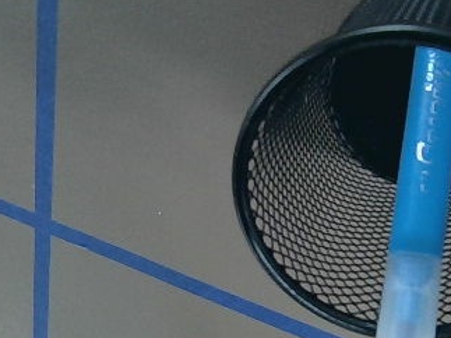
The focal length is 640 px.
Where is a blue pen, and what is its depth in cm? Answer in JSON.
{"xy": [409, 309], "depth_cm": 18.1}
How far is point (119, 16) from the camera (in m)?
0.273
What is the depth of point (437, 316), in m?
0.196
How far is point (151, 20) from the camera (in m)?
0.269
